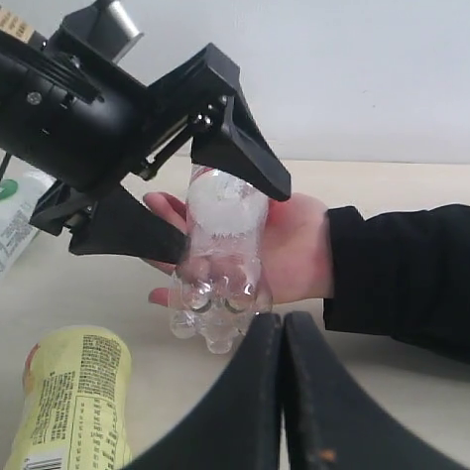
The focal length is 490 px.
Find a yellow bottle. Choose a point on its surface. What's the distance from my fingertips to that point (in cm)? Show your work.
Where the fingertips would meet: at (282, 351), depth ≈ 12.0 cm
Yellow bottle: at (64, 401), depth ≈ 26.6 cm
Forward = object depth - fingertip depth = 26.6 - 12.0 = 14.6 cm
Right of the fingertips ≈ -11.5 cm
Down from the fingertips ≈ 6.7 cm
Distance = √(forward² + right² + down²) = √(14.6² + (-11.5)² + 6.7²) = 19.8 cm
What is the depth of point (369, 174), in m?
0.66
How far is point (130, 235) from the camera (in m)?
0.29
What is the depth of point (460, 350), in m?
0.34
